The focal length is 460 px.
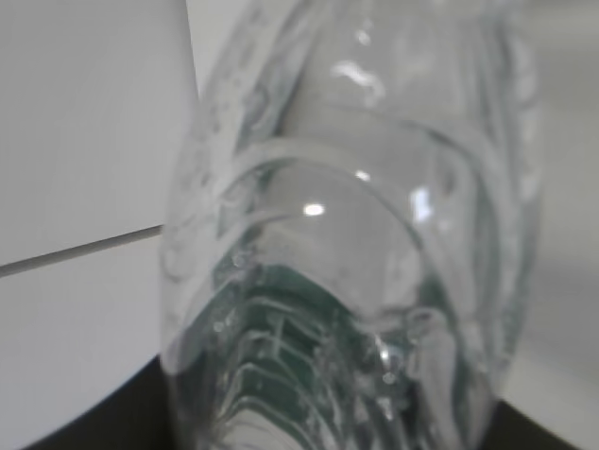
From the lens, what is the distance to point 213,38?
0.35 m

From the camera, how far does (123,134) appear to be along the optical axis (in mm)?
353

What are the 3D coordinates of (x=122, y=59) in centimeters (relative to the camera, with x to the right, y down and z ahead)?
(-13.2, -12.4, 34.4)

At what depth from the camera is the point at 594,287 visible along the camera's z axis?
183mm

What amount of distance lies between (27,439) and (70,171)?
0.662 ft

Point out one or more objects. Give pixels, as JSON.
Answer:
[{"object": "bottle", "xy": [354, 245]}]

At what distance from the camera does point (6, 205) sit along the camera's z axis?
0.31 meters

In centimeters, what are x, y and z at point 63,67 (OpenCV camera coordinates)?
(-16.3, -10.9, 32.0)

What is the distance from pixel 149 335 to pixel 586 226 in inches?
13.23

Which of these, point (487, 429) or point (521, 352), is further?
point (521, 352)

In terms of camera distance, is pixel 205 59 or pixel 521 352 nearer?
pixel 521 352

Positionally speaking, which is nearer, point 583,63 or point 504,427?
point 504,427

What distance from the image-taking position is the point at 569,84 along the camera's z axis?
0.17 m

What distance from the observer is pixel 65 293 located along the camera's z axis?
34.6 centimetres

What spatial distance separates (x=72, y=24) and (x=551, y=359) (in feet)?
1.15

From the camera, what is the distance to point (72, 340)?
35.8cm

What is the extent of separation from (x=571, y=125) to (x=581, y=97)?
0.01 metres

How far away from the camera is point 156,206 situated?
14.88 inches
